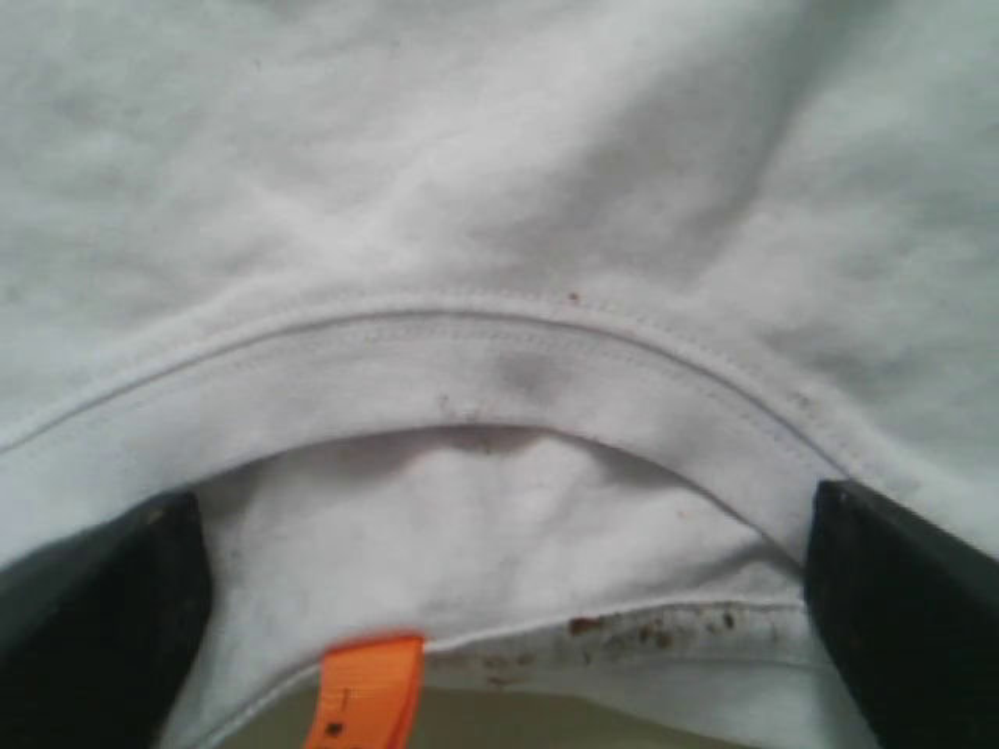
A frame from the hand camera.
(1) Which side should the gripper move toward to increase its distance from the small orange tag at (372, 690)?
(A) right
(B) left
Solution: (A) right
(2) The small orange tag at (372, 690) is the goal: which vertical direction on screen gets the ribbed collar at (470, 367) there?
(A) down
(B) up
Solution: (A) down
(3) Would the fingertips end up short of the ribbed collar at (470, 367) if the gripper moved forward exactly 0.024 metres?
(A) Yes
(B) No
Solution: (B) No
